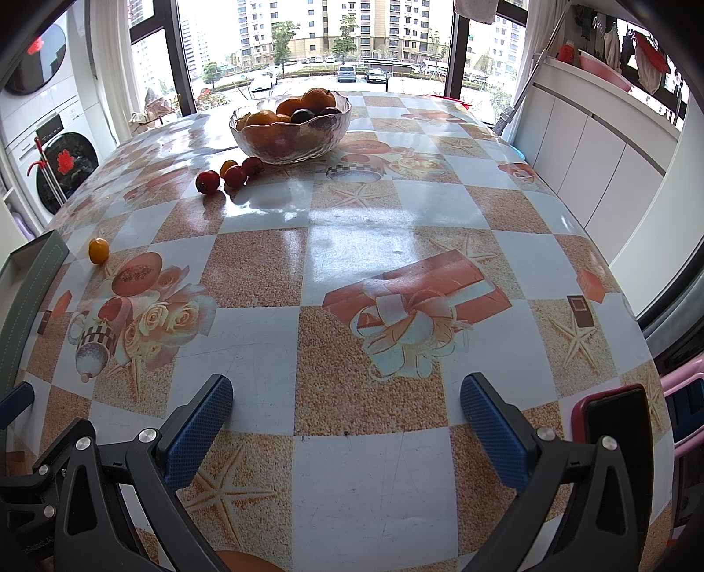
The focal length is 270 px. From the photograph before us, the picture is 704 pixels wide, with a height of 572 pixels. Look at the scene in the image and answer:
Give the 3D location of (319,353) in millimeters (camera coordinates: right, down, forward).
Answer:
(-12, 24, 124)

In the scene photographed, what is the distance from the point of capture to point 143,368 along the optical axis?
0.379 feet

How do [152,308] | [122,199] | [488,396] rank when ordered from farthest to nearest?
[122,199] → [152,308] → [488,396]

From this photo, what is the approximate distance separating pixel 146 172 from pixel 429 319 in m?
0.388

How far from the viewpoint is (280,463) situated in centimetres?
9.5

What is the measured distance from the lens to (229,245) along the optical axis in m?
0.168

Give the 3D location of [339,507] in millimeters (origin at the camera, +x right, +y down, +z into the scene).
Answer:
(-2, 81, 84)

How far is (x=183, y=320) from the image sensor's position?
0.134 m

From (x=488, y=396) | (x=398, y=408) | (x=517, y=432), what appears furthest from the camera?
(x=398, y=408)

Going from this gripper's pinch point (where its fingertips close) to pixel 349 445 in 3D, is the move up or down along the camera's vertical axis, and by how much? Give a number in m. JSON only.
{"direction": "down", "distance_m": 0.022}

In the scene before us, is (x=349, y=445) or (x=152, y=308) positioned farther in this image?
(x=152, y=308)

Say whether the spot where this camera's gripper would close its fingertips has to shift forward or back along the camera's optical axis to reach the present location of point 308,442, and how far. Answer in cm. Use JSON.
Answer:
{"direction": "back", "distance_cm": 2.9}

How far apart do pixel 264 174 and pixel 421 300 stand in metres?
0.182

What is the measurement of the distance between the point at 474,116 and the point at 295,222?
407 mm

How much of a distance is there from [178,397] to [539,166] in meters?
1.848

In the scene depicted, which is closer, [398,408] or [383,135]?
[398,408]

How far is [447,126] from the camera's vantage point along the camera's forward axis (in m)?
0.304

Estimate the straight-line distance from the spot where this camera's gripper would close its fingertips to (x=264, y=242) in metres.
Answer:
0.099

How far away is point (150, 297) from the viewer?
144mm

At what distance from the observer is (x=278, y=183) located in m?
0.211

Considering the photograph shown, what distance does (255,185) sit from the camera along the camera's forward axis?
21.1 centimetres

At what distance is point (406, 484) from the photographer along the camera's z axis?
0.291ft

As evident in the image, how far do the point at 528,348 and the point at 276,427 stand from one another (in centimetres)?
13.2

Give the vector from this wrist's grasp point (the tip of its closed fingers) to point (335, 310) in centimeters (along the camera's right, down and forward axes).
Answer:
(-0.6, -3.2, 0.8)

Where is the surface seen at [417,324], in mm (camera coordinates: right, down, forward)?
(36, 11, 132)

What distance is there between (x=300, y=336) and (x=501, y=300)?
0.114 m
